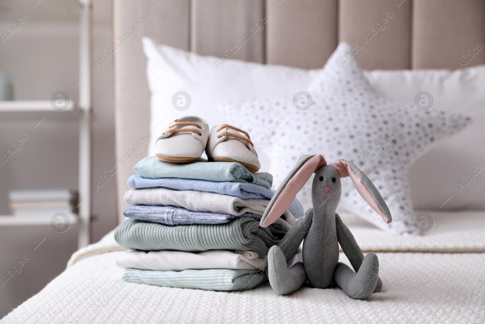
[request] Which is closer to where the photo was taken from, the book on shelf @ (42, 201) or the folded striped green garment @ (199, 236)?
A. the folded striped green garment B. the book on shelf
[reply] A
[request] Test: the gray toy bunny @ (322, 232) width greater than 0.078 meters?
A. Yes B. No
[reply] A
[request] What's the overall length of the folded white garment @ (200, 202)?
A. 0.219 meters B. 0.325 meters
[reply] A
[request] How big is the pair of baby shoes @ (202, 139) along its longest side?
A. 0.075 meters B. 0.135 meters
[reply] B
